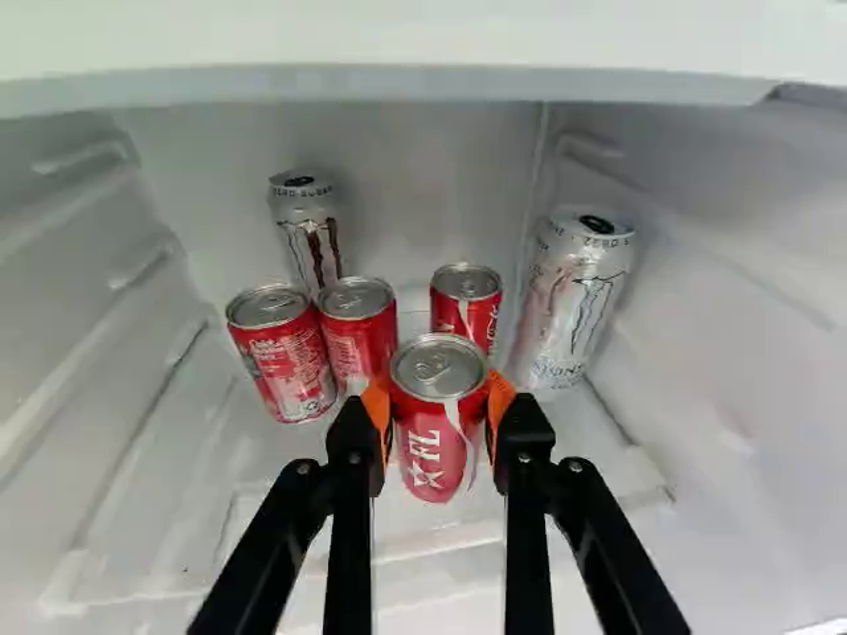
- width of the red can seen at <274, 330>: 5 cm
